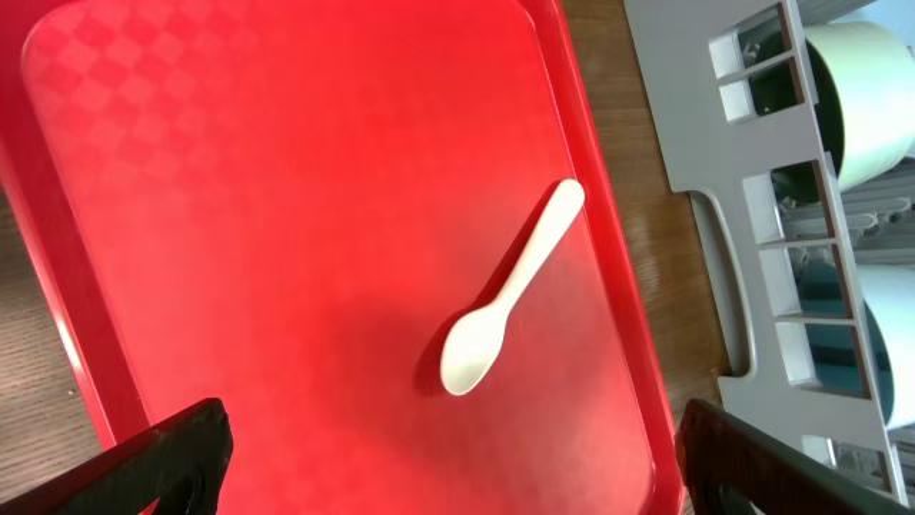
In the direction the gripper is pointing, how far off is the red tray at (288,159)? (Unit: inches) A rough figure will do. Don't use digits. -> six inches
Does the direction the gripper faces take it within 1.5 inches of the red tray? -> nope
